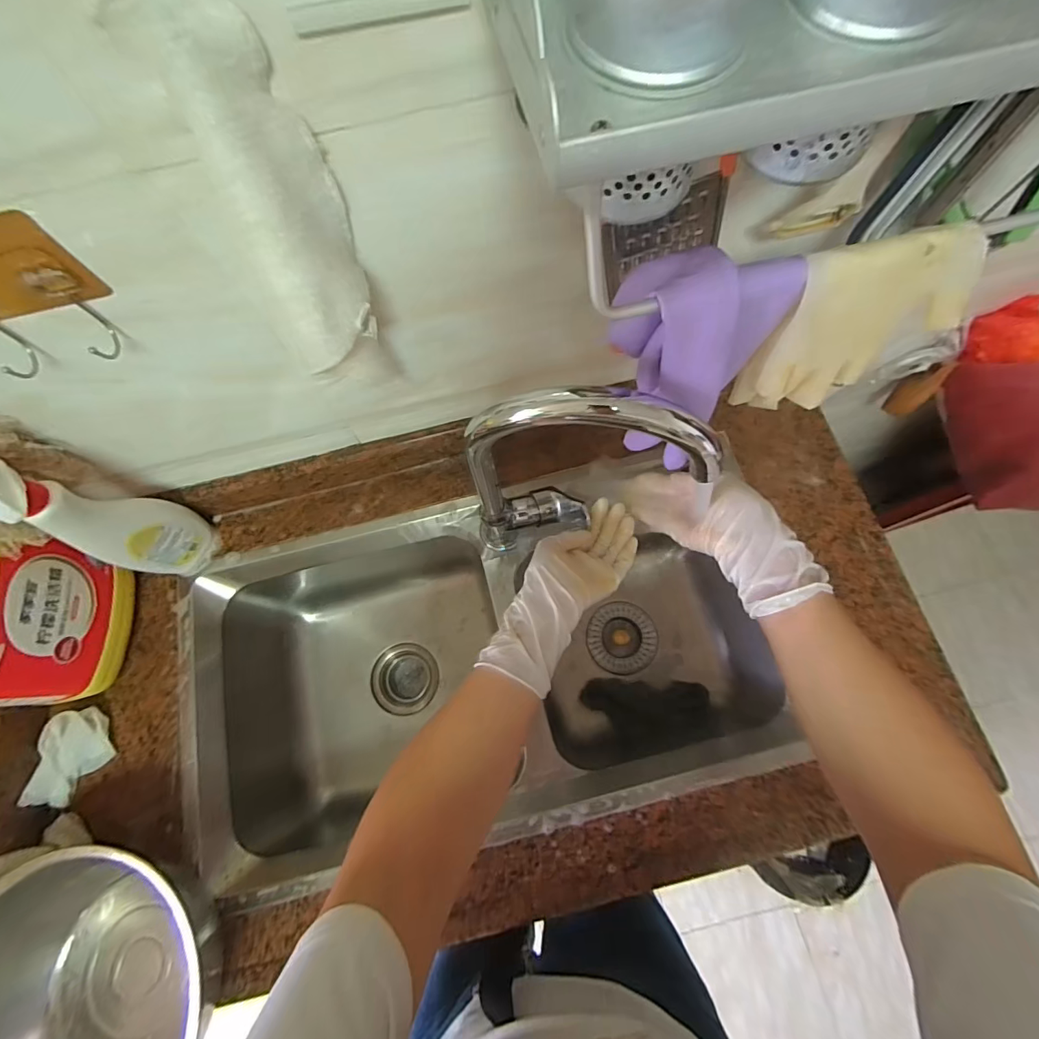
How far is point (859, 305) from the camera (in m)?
0.268
